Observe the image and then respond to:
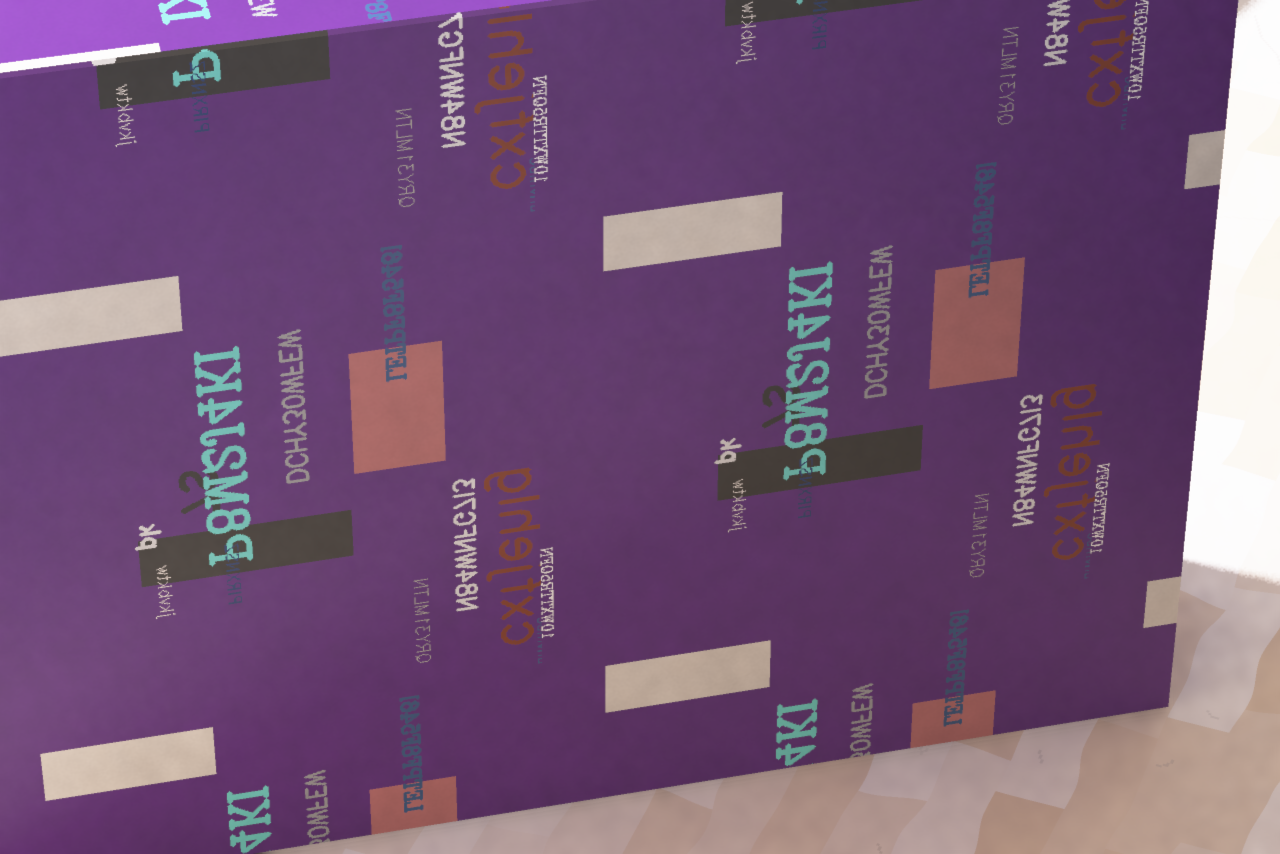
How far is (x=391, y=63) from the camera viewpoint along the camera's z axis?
92.1 centimetres

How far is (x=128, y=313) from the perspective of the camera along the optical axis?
94.5cm

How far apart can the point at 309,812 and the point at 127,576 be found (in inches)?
3.26

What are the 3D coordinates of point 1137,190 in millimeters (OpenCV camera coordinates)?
(101, -48, 984)

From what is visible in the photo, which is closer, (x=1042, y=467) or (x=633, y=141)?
(x=633, y=141)

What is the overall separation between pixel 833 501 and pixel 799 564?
18 millimetres

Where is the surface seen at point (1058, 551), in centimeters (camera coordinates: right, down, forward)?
(9.0, 2.7, 104.4)

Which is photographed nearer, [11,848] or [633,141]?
[633,141]

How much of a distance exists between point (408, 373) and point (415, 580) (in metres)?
0.056

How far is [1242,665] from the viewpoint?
3.589ft

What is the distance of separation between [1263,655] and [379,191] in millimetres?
267

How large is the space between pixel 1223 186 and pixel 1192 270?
9.22 inches

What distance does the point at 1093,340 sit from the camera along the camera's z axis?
1007 millimetres

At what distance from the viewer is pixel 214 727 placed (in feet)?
3.347

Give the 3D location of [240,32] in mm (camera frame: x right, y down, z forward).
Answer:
(-76, -75, 913)

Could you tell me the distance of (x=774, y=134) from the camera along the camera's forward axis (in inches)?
37.52

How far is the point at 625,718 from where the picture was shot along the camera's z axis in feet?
3.432

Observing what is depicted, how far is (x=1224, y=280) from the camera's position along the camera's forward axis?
1201 mm

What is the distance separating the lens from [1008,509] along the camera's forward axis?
40.64 inches

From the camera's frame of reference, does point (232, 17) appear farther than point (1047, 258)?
No

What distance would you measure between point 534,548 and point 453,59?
129mm
